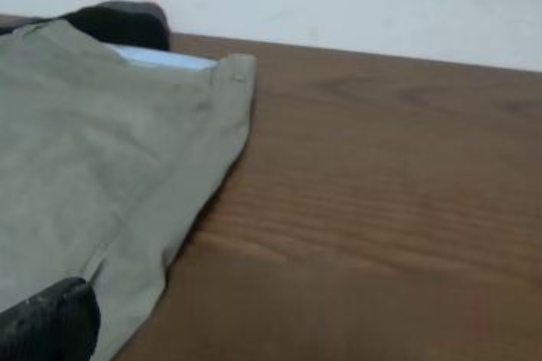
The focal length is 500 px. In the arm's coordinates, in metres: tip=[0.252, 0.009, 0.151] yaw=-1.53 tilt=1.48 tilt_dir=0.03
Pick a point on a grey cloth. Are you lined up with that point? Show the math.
Grey cloth: pixel (40, 155)
Going straight down, the gripper lands: below the image
Offset right in the image ~ -0.179 m
Offset up in the image ~ 0.200 m
Image right, in the arm's axes = (cos(yaw), sin(yaw)) = (cos(-1.53), sin(-1.53)) = (0.041, -0.999)
Image up, in the arm's axes = (-sin(yaw), cos(yaw)) = (0.999, 0.041)
Move = offset right * image right + offset up * image up = -0.179 * (0.041, -0.999) + 0.200 * (0.999, 0.041) = (0.192, 0.187) m
Target = tip + move = (0.252, 0.009) + (0.192, 0.187) = (0.444, 0.196) m
Distance to move = sqrt(0.192**2 + 0.187**2) = 0.268 m
Lined up (within 0.02 m)? 0.268 >= 0.02, so no
